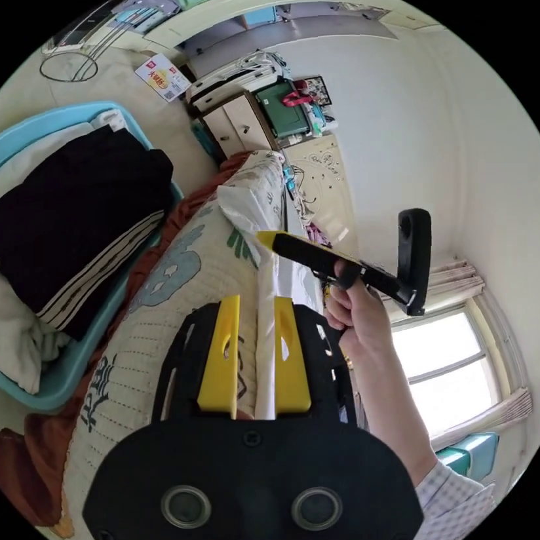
Along the camera's viewing axis, pixel (374, 163) is 1.67m out.
Pixel (347, 175) has a depth from the camera of 1.81m.
Between pixel (208, 166) and pixel (396, 194), the one more in the foreground is pixel (208, 166).
Between pixel (253, 132) and pixel (208, 166), the distance is 0.43m.
